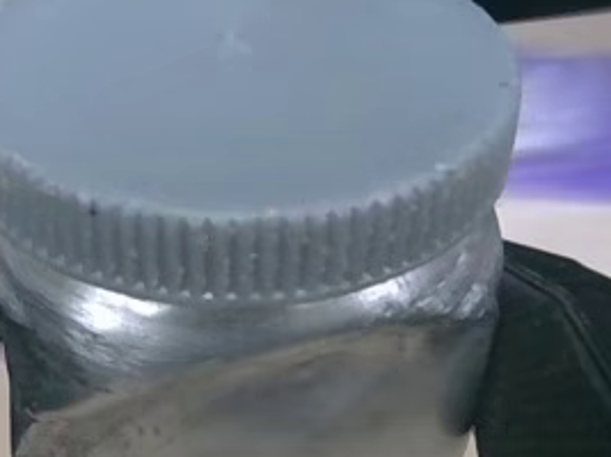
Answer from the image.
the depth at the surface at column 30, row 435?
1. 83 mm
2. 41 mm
1.
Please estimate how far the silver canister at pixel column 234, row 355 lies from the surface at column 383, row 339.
12 mm.
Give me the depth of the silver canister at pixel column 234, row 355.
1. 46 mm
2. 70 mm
2.
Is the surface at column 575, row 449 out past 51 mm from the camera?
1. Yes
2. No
1.
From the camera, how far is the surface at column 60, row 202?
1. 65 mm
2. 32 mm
1.
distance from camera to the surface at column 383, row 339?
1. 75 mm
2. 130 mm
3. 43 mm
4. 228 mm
1.
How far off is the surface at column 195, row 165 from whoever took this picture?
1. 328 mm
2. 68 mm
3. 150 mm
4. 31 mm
2.
